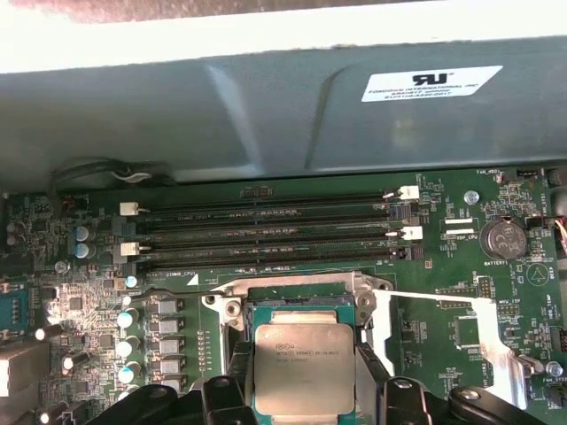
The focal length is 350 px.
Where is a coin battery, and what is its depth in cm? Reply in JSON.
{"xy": [509, 237], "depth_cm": 18.4}
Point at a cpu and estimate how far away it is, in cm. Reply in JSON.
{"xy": [303, 367], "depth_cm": 14.7}
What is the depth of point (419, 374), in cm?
18.6
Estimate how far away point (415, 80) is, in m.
0.08
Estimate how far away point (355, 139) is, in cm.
13.4
